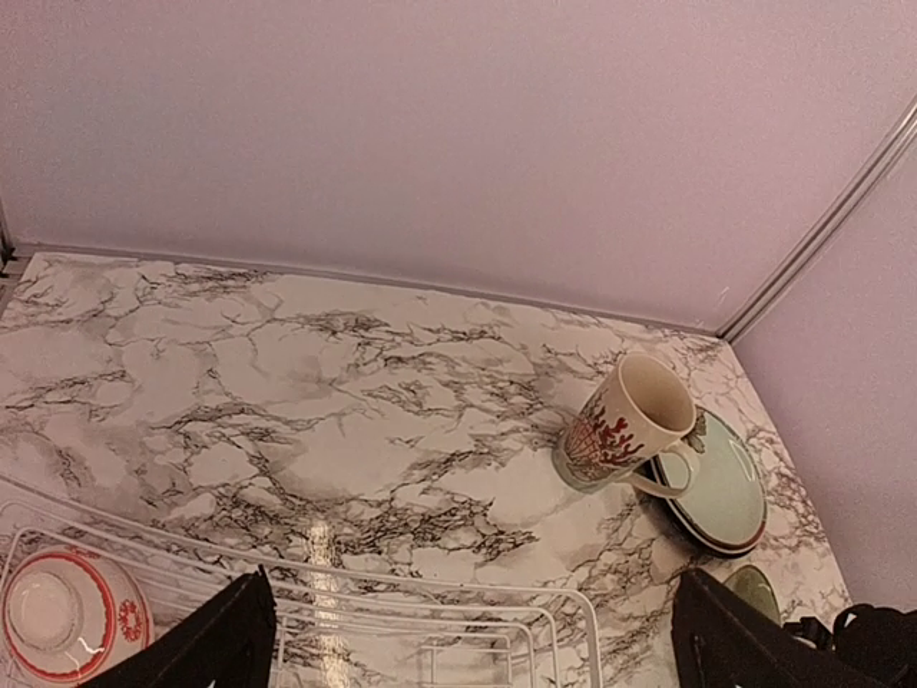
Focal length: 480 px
1. To line up sideways with the bowl at (88, 629), should the gripper move to the left or to the right?
left
2. which direction in depth does the rack at (354, 629) travel to get to the bowl at (88, 629): farther from the camera or closer to it?
closer
3. From the camera's view, does the rack at (354, 629) sit to the right or to the left of the bowl at (88, 629)?
right
